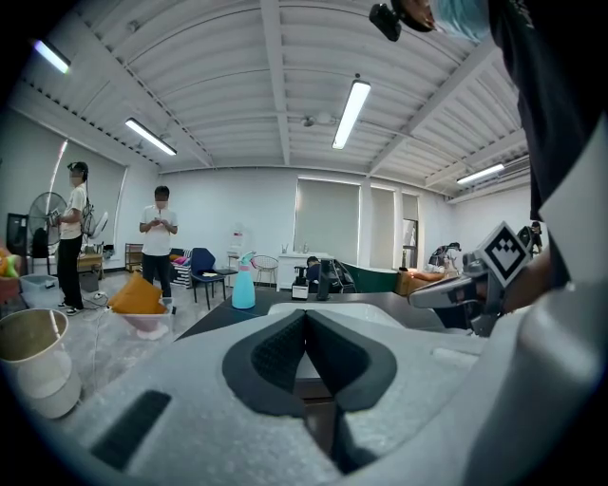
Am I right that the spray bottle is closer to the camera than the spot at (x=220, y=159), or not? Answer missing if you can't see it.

yes

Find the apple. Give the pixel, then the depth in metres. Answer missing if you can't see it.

missing

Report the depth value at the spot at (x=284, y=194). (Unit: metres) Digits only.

3.18

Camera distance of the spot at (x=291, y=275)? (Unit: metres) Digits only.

2.62

